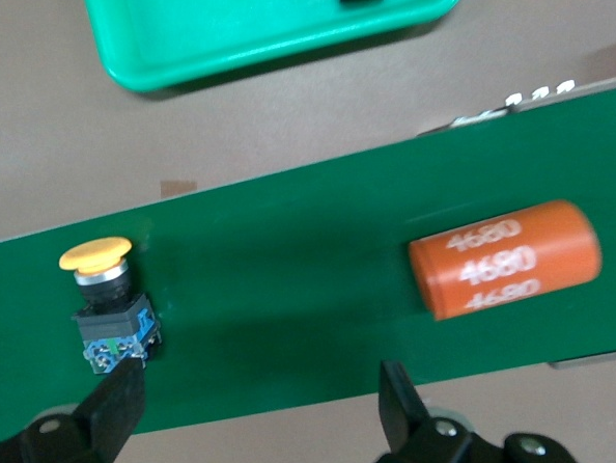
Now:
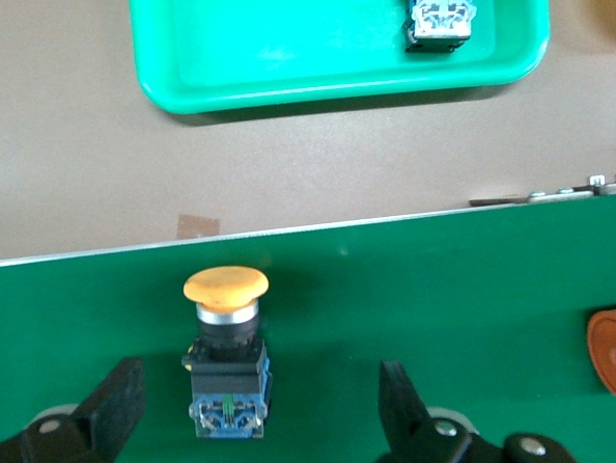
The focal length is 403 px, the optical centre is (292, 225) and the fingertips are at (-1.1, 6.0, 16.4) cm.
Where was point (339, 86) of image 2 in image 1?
[282, 44]
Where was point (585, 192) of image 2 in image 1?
[500, 112]
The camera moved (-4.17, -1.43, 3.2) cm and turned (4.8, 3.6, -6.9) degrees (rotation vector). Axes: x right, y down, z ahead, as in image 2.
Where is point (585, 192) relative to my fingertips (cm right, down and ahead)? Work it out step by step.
Same point in image 1: (500, 112)
Lens distortion: small
Corrected for the turn = (500, 112) rotated by (-4.8, -3.6, 6.9) degrees = (475, 173)
Disparity in x = 475 - 585 = -110 px
Pixels from centre = 475 - 292 = 183 px
Depth = (focal length × move right - pixels from centre × move ahead) / disparity = (403 × (-4.17) - 183 × 3.2) / (-110) = (-1680.51 - 585.6) / (-110) = -2266.11 / (-110) = 20.6 cm
Right of the camera ≈ 15.2 cm
Down from the camera ≈ -1.7 cm
Offset = (right, down, depth) - fingertips = (15.2, -1.7, 20.6) - (-1.1, 6.0, 16.4) = (16.3, -7.7, 4.2) cm
If I closed now, would that point be between the fingertips? no
